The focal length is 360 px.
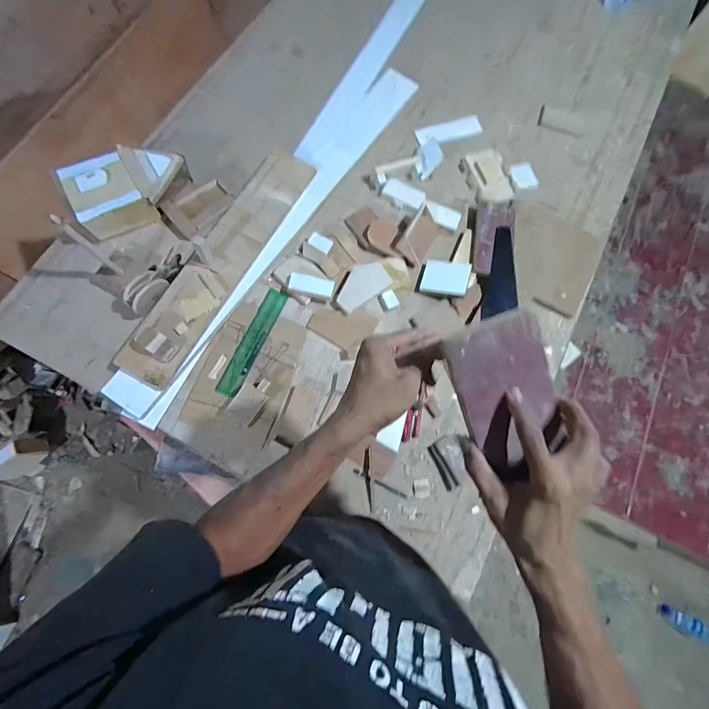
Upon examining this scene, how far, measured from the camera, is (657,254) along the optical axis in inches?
63.16

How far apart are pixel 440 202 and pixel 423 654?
862 millimetres

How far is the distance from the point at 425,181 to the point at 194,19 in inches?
49.17

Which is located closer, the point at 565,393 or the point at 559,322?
the point at 559,322

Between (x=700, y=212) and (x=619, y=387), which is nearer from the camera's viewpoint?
(x=619, y=387)

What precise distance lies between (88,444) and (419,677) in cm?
143.5

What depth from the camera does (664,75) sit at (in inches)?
39.20

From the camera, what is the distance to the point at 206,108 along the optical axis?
867mm

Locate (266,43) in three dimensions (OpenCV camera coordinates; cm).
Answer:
(-22.4, -79.4, 91.0)

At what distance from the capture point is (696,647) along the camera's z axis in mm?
1240

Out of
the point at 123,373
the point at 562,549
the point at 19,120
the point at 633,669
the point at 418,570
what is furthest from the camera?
the point at 633,669

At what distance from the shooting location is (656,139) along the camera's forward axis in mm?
1594

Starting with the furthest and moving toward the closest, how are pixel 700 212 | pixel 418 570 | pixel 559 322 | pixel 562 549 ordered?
1. pixel 700 212
2. pixel 559 322
3. pixel 418 570
4. pixel 562 549

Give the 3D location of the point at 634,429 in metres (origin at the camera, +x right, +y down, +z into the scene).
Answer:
(1.053, 0.283, 1.339)

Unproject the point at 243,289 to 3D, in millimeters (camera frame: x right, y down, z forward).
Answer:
(-239, -141, 766)

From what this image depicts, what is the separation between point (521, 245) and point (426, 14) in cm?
75.2

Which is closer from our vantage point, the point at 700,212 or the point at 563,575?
the point at 563,575

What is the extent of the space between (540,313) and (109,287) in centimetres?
94.0

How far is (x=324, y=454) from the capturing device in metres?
0.338

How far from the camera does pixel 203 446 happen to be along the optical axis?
27.88 inches

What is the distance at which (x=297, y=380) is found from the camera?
74.2 centimetres

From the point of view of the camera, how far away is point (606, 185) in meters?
0.928

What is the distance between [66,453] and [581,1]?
2215 mm
